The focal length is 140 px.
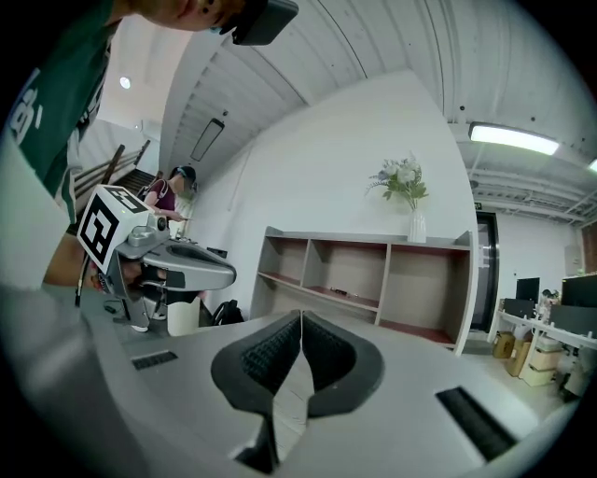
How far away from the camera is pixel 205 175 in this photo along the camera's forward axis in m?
3.361

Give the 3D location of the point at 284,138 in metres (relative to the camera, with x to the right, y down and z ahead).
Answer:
(-0.177, -1.114, 1.366)

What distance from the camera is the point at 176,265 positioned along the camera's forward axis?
116 mm

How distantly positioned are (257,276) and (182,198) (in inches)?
196.07

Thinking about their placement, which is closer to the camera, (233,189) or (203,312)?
(203,312)

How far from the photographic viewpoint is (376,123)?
2.353 ft

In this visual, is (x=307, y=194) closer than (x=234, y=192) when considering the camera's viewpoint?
Yes

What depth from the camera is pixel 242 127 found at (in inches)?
75.02

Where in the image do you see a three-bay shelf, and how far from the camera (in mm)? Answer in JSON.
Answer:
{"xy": [374, 272], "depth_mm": 549}

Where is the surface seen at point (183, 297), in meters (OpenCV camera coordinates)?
(-0.160, 0.080, 0.152)

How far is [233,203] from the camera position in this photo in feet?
5.493

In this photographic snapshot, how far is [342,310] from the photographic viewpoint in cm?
58.7

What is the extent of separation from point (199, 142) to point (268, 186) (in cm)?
179.0

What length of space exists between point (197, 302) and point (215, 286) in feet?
4.605

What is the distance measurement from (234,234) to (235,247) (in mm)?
168

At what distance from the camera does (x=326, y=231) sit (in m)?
0.763

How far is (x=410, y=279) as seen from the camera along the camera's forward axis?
452mm

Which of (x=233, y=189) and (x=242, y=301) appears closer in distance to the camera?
(x=242, y=301)

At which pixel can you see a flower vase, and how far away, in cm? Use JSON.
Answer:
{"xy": [416, 224], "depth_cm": 41.2}
